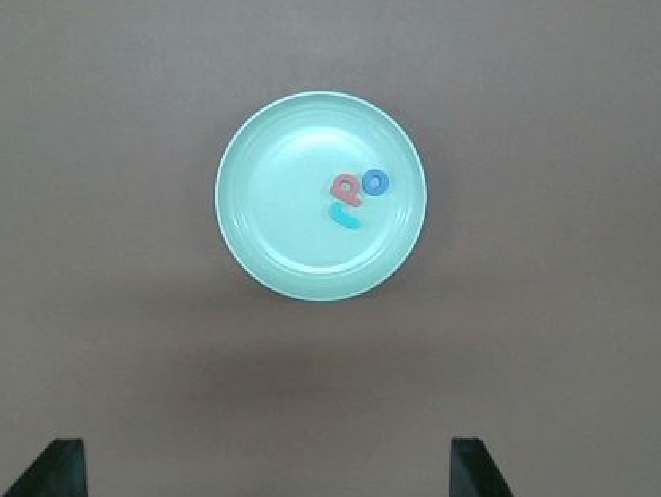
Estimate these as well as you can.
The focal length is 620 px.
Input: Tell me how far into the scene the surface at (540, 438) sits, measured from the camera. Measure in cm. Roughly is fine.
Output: Approximately 66cm.
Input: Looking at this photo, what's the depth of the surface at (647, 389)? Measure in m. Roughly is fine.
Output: Estimated at 0.65m.
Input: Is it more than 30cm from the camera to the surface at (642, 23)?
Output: yes
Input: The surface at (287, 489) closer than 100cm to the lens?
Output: yes
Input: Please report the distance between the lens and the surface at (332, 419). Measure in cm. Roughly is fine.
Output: About 64cm from the camera.
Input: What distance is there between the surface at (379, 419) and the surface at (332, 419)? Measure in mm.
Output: approx 49mm
